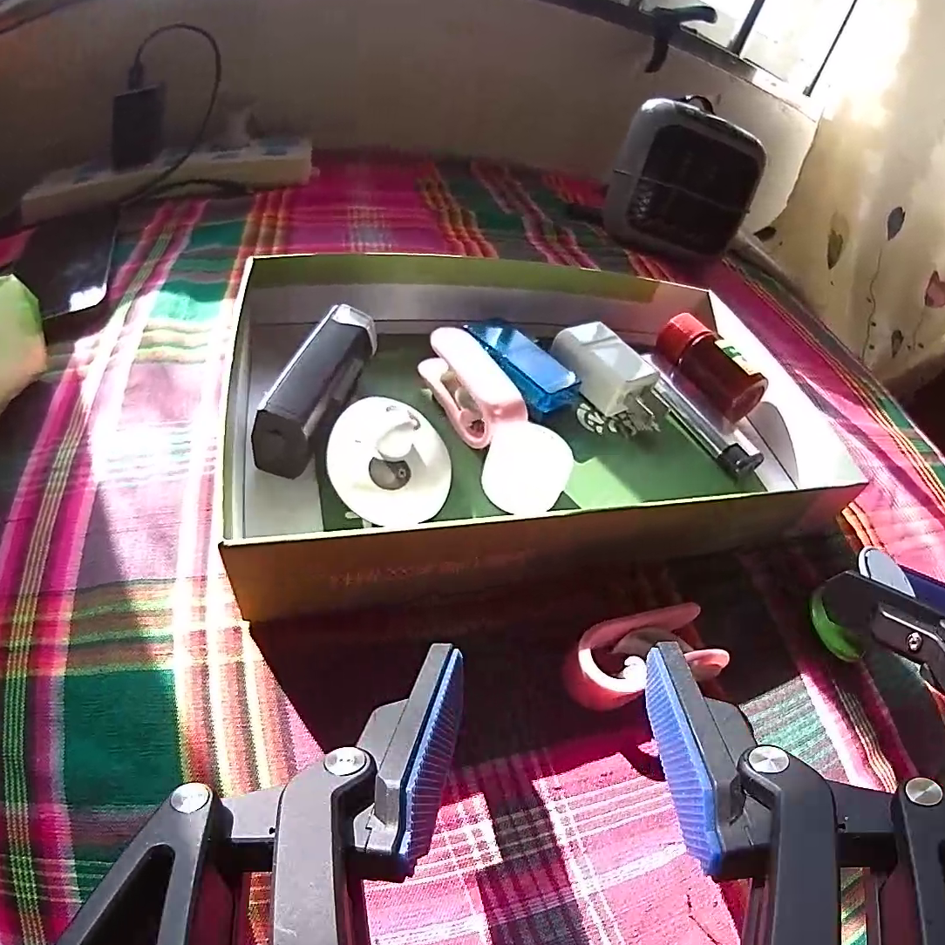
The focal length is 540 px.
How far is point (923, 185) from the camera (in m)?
0.43
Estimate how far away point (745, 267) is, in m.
0.48
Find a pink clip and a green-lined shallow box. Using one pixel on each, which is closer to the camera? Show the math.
Pink clip: pixel (463, 364), depth ≈ 18.1 cm
Green-lined shallow box: pixel (288, 565), depth ≈ 11.5 cm
Depths: 11.5 < 18.1
Closer: green-lined shallow box
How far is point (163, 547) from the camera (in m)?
0.13
